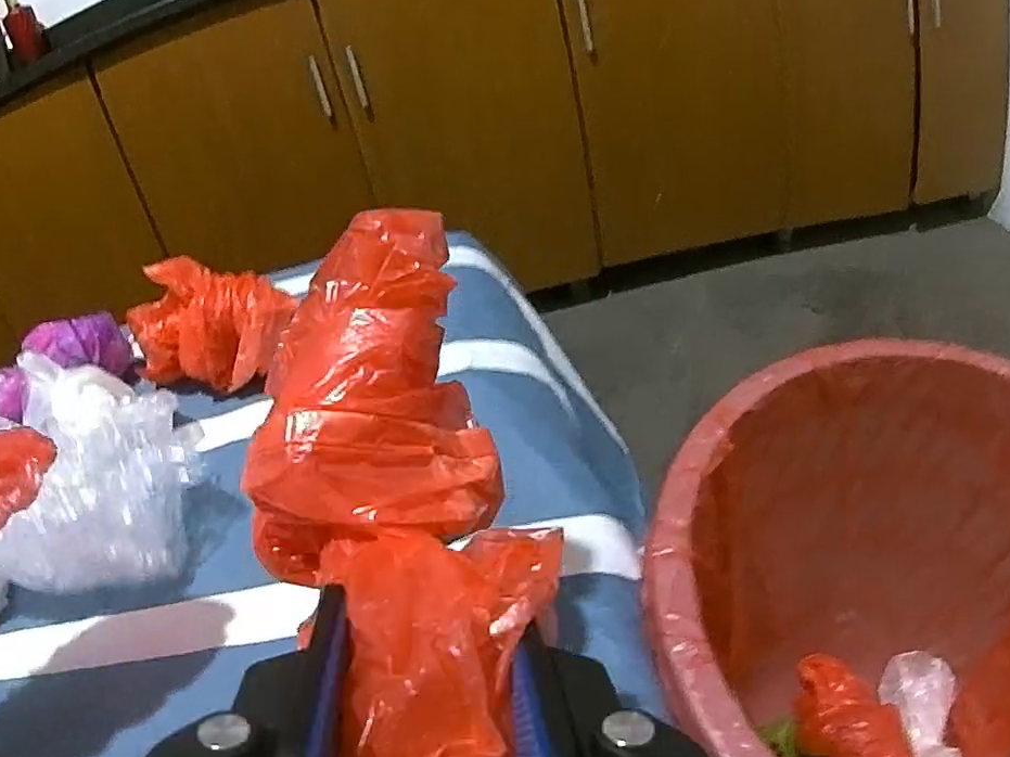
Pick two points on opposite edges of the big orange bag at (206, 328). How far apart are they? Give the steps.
Actual span ≈ 6.3 cm
Edge pixels: (194, 380), (220, 273)
Apparent span = √((220 − 194)² + (380 − 273)²) = 110 px
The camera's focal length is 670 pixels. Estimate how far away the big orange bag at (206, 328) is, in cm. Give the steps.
Depth = focal length × actual span / apparent span = 670 × 6.3 / 110 = 38.4 cm
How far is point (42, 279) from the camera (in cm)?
107.0
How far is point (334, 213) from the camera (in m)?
1.08
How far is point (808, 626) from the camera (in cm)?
36.4
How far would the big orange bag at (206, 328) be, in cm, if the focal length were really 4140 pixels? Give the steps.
Depth = focal length × actual span / apparent span = 4140 × 6.3 / 110 = 237.1 cm
